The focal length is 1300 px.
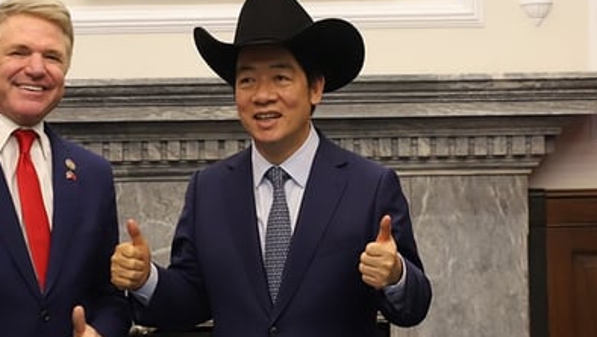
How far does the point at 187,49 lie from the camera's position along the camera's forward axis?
4.33m

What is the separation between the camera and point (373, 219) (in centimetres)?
246

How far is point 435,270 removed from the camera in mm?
4253

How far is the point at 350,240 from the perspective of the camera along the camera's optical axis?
7.98ft

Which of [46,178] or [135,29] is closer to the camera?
[46,178]

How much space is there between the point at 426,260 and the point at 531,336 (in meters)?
0.45

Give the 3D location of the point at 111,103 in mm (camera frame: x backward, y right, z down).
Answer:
(-4133, -595, -205)

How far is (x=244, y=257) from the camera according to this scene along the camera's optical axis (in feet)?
7.99

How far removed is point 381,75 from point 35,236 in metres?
1.99

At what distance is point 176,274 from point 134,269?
6.7 inches

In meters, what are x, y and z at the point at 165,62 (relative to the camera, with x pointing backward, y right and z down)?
(-4.32, -0.44, -0.35)

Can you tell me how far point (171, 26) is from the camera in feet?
14.2

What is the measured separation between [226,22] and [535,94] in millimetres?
1044

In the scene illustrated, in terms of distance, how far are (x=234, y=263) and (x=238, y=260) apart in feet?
0.03

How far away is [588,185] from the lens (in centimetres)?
436

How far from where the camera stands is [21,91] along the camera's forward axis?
2354 millimetres

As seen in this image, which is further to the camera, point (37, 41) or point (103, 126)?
point (103, 126)

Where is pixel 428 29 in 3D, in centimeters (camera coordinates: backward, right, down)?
(-435, 43, -46)

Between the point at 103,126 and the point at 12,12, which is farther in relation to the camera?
the point at 103,126

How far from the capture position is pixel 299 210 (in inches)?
96.4

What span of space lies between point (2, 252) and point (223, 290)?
0.42m
